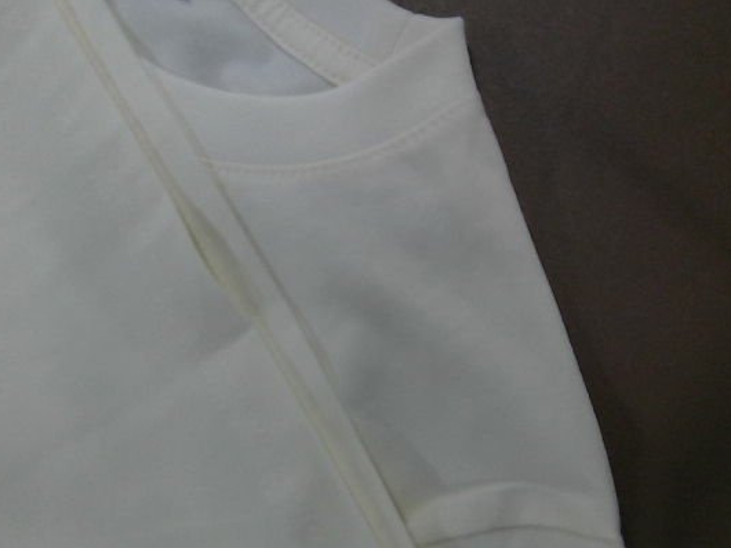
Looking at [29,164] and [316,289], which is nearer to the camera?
[316,289]

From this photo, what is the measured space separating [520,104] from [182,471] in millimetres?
136

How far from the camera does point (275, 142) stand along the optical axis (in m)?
0.18

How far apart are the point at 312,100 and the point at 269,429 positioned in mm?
91

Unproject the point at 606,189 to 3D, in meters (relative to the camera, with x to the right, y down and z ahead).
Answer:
(0.062, -0.022, 0.162)

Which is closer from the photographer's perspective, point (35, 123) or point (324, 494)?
point (324, 494)

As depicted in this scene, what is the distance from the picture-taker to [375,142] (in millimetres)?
170

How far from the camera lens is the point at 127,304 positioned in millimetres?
185

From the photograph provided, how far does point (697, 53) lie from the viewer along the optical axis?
160 mm

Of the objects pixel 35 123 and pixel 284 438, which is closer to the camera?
pixel 284 438

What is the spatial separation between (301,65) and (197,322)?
7.7 cm

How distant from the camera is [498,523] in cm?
16.0

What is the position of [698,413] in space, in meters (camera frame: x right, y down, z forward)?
(0.081, 0.034, 0.153)

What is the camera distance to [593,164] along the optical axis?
6.41 inches

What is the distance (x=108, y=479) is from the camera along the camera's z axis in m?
0.18

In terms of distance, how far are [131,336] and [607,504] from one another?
13.5 centimetres

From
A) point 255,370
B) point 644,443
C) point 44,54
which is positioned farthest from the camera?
point 44,54

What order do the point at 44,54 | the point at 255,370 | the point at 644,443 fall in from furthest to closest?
the point at 44,54 → the point at 255,370 → the point at 644,443

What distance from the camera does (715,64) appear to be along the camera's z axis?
0.16 meters

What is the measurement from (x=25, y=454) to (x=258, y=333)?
0.08 metres

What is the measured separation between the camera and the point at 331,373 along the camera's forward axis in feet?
0.56

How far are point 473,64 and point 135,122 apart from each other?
99 millimetres

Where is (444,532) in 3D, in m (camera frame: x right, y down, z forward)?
(0.020, 0.066, 0.163)
